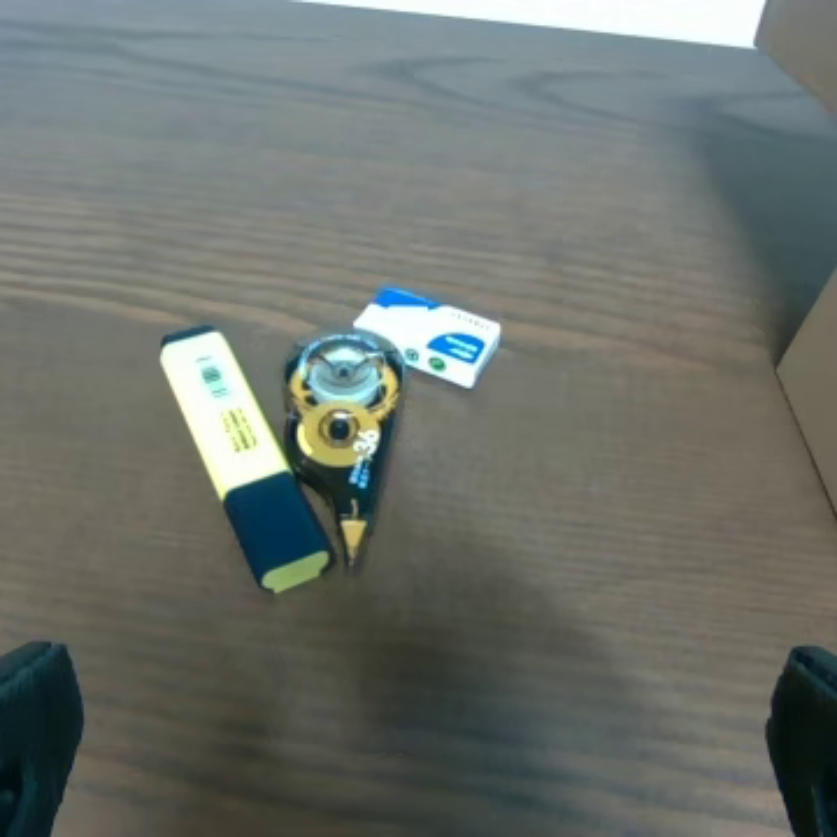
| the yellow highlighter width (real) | 0.024m |
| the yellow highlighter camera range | 0.235m |
